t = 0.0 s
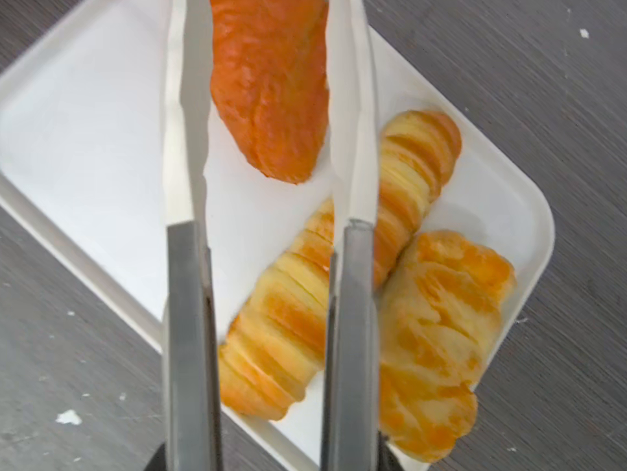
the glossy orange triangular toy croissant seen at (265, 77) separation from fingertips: 17.8 cm
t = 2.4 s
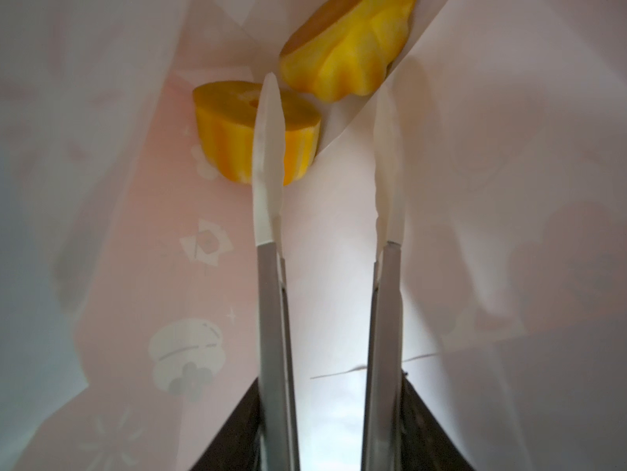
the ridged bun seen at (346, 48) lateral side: right
